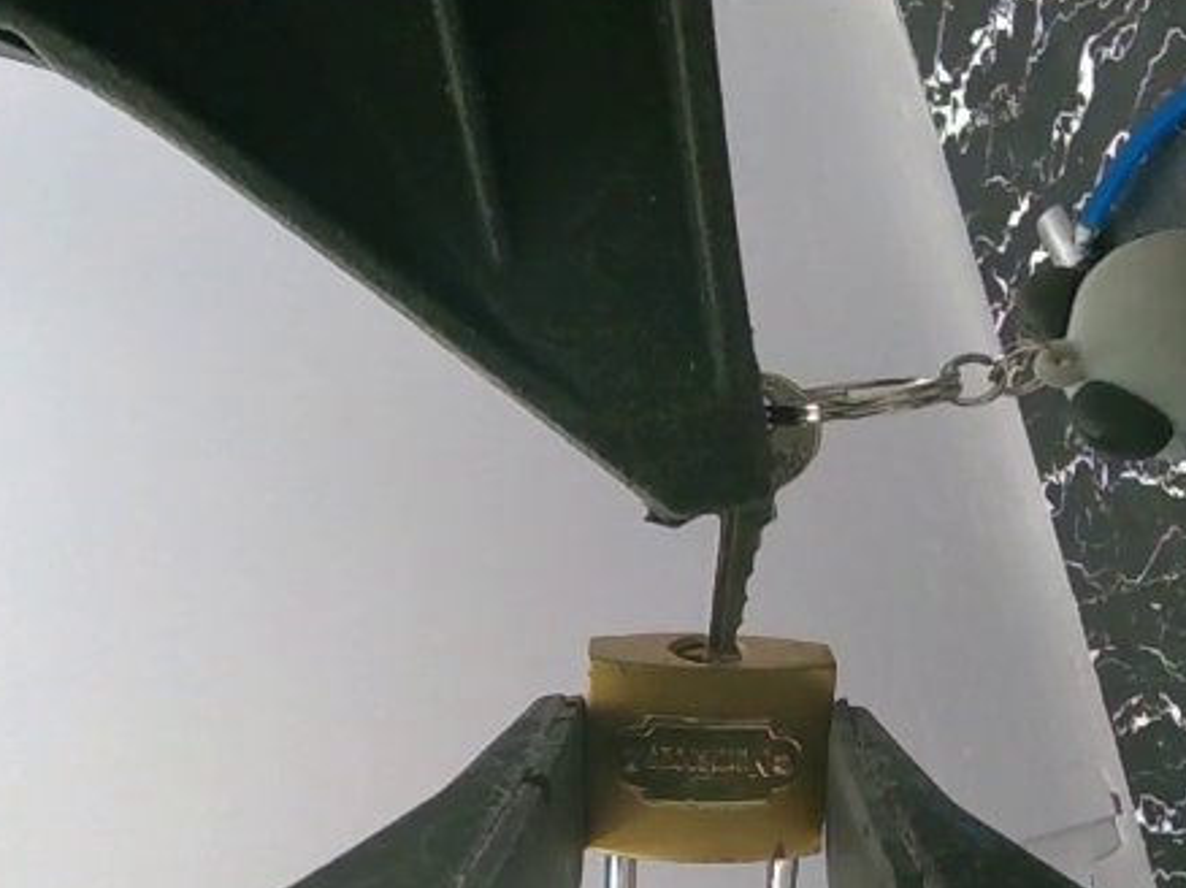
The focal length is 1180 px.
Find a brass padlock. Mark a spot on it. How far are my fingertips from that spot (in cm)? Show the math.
Where the fingertips would meet: at (702, 719), depth ≈ 14.9 cm
Brass padlock: at (705, 751), depth ≈ 13.8 cm
Forward = object depth - fingertip depth = 13.8 - 14.9 = -1.1 cm
Right of the fingertips ≈ 0.1 cm
Down from the fingertips ≈ 0.3 cm
Total distance = √(forward² + right² + down²) = √((-1.1)² + 0.1² + 0.3²) = 1.1 cm
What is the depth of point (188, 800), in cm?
66.7
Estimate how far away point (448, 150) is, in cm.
11.2
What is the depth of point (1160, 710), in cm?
68.8
